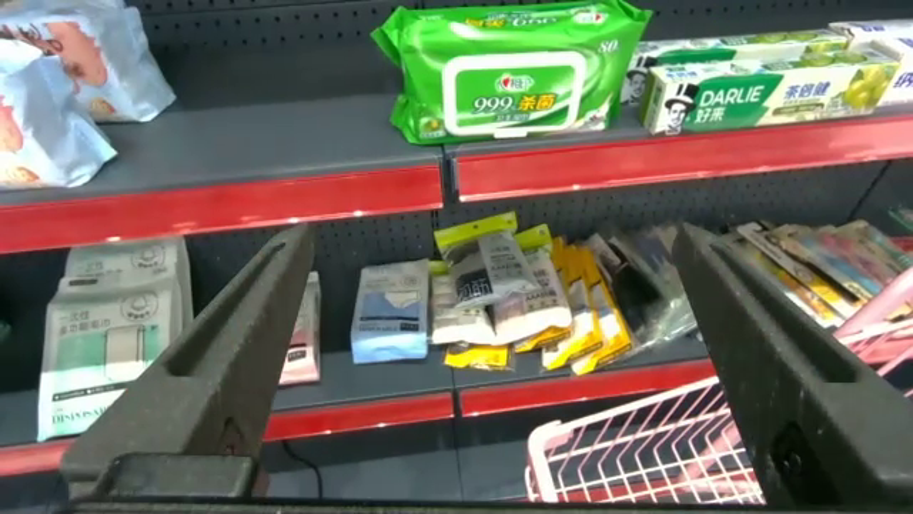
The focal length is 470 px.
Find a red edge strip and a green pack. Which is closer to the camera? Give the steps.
Red edge strip: at (791, 147), depth ≈ 43.2 cm
Green pack: at (515, 69), depth ≈ 36.1 cm
Depths: 36.1 < 43.2
Answer: green pack
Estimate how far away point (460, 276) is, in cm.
77.5
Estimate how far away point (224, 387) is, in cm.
7.9
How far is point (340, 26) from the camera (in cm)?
61.2
